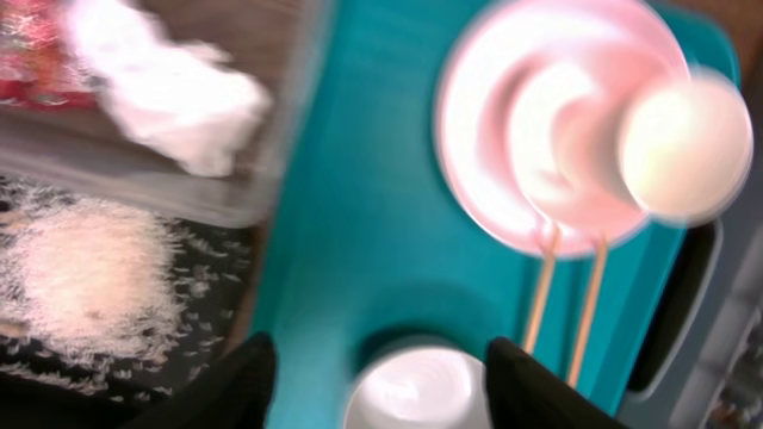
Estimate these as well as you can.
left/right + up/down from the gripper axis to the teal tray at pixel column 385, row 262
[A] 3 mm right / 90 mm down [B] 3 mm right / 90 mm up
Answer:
[A]
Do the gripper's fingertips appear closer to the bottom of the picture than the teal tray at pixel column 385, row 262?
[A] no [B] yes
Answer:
[B]
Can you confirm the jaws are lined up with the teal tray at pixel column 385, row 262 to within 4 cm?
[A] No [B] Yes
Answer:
[A]
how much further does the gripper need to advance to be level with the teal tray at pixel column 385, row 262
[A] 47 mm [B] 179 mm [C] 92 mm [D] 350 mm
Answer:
[B]
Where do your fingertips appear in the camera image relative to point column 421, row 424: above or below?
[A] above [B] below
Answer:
[A]
